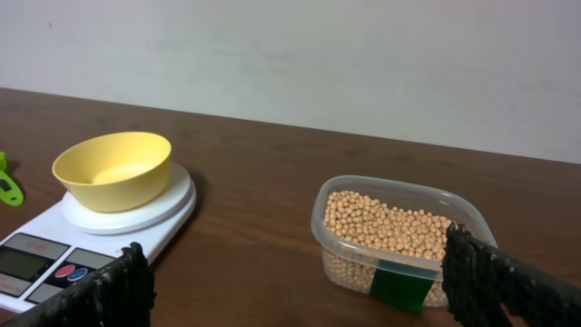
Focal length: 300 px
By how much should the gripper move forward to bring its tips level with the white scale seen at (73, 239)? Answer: 6.5 in
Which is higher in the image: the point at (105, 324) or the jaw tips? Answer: The jaw tips
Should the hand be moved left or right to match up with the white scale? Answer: Left
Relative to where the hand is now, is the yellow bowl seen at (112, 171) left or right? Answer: Left
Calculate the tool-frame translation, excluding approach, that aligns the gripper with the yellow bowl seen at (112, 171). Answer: Left: 8.9 in / down: 3.7 in
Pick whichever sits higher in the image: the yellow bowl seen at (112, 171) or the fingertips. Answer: The yellow bowl seen at (112, 171)
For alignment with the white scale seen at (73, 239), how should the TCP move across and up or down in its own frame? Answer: Left: 8.7 in / down: 4.9 in
